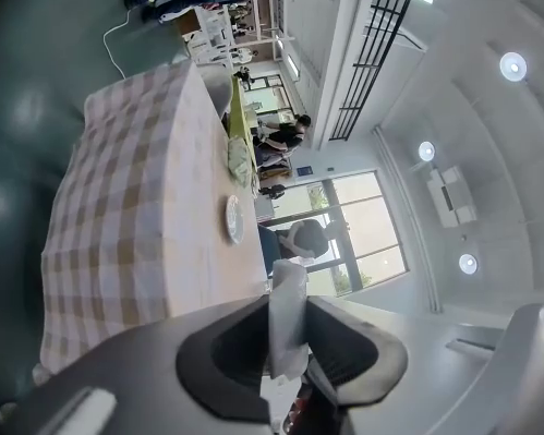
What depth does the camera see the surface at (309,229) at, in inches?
Approximately 66.6 inches

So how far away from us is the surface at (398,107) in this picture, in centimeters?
Approximately 311.9 centimeters

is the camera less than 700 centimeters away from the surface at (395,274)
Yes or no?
Yes

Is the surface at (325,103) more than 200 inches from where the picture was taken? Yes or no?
No

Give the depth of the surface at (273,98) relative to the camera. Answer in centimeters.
Approximately 462.1 centimeters

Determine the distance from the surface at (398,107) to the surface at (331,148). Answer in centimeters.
Approximately 225.7 centimeters

